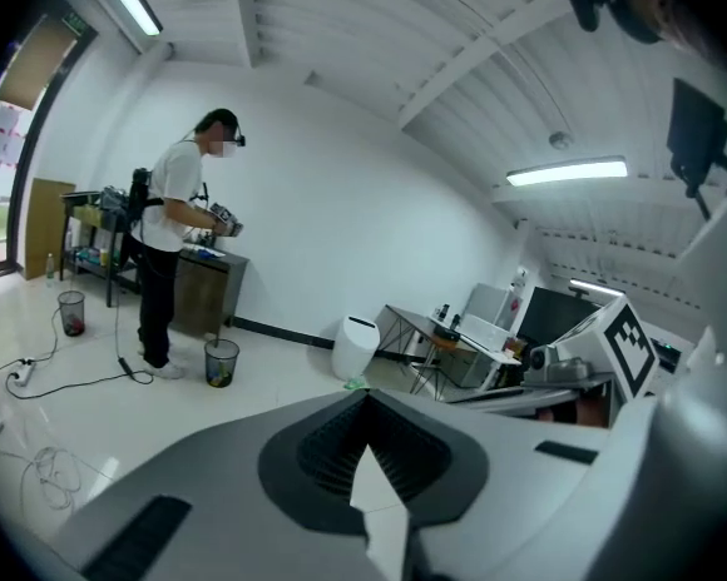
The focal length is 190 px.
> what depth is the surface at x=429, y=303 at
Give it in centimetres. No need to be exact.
247 centimetres
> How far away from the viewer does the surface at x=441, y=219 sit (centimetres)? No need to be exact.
223 centimetres
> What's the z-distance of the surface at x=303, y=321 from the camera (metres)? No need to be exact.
2.00 metres
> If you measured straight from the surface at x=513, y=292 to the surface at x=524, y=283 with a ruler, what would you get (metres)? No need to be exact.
1.16 metres
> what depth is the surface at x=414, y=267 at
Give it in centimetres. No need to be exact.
226 centimetres
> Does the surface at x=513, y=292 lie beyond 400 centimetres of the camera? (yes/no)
No
